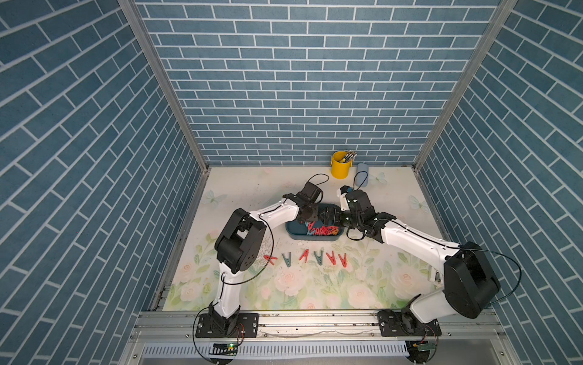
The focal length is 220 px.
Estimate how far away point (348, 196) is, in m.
0.70
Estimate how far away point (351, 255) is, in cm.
91.6
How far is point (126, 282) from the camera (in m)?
0.71
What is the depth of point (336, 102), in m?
0.98
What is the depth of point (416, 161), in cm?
124.3
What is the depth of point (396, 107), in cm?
99.9
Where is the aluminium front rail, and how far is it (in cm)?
(147, 327), 76.1 cm
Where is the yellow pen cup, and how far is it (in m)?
(340, 169), 1.148 m
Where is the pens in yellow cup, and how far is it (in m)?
(349, 157), 1.054 m
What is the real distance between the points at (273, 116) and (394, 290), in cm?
87.7
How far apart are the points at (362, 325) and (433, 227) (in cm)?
53.5
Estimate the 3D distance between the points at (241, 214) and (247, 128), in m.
0.65
